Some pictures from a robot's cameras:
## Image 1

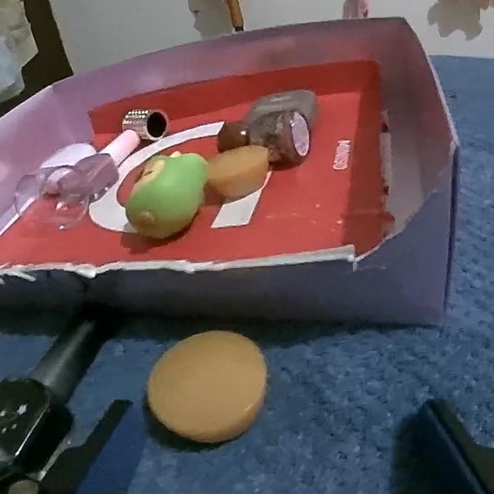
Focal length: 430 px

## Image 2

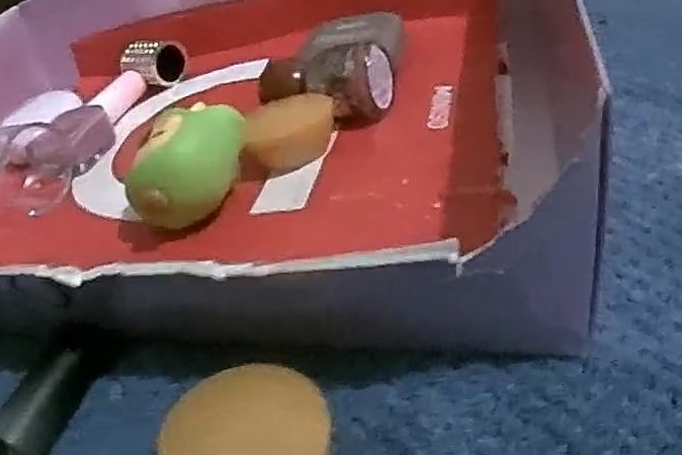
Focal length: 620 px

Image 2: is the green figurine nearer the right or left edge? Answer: left
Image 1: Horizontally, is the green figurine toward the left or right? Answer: left
